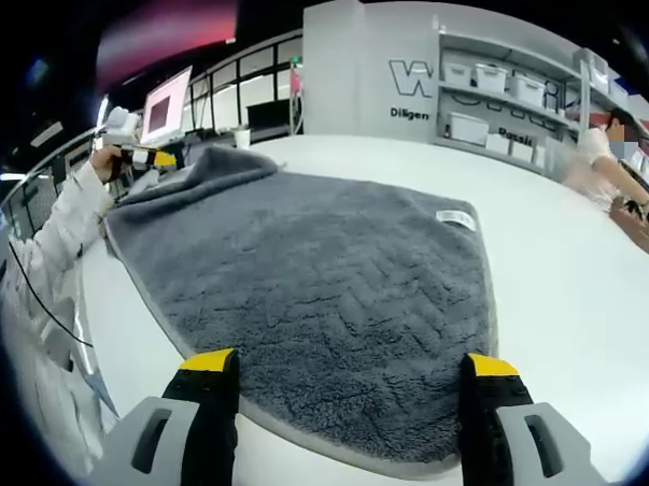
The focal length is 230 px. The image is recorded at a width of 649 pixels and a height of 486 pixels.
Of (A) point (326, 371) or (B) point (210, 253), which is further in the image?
(B) point (210, 253)

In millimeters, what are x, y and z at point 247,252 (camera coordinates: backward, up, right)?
(-208, -8, -74)

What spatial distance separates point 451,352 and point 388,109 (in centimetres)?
325.3

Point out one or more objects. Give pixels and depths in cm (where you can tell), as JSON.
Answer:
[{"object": "white tabletop", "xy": [589, 308]}, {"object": "grey towel", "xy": [320, 297], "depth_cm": 15.5}]

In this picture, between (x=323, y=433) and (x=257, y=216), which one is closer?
(x=323, y=433)

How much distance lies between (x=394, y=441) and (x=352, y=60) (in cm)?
361.2

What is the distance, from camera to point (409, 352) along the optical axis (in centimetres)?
11.2

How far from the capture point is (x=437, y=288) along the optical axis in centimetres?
15.2

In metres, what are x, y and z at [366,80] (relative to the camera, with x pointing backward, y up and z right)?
(-2.536, 2.288, 0.537)

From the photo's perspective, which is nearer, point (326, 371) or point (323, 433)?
point (323, 433)

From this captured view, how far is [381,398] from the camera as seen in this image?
9.1 centimetres

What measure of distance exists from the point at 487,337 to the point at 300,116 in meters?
3.500

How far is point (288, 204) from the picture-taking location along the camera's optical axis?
29.3 cm

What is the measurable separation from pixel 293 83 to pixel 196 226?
341.7cm

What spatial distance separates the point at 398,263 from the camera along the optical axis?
0.179 metres

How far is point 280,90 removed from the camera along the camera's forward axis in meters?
3.619

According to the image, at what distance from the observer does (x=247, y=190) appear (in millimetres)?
361

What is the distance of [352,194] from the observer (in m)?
0.315
